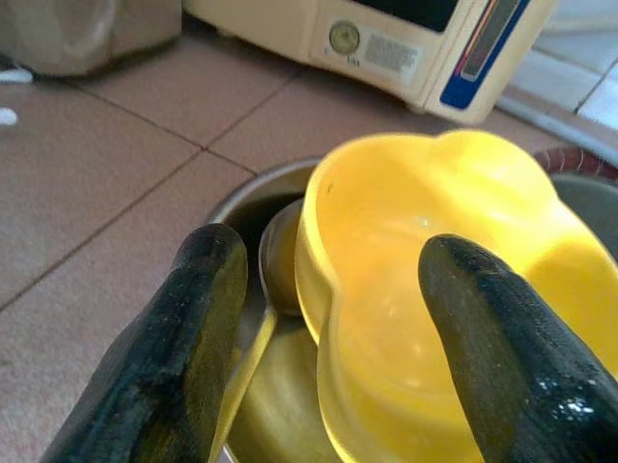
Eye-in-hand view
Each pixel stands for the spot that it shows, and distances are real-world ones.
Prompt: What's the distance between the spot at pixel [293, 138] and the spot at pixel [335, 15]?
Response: 0.079m

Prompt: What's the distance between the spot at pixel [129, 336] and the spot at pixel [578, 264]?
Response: 0.158m

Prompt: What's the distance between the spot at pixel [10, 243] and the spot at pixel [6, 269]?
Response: 0.013m

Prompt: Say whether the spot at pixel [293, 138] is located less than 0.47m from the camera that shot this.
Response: yes

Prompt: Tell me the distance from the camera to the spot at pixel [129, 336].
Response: 0.063m

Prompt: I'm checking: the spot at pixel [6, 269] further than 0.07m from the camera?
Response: yes

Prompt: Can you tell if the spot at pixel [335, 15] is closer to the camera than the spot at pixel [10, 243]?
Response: no

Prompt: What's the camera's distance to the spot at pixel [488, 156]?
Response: 0.167m

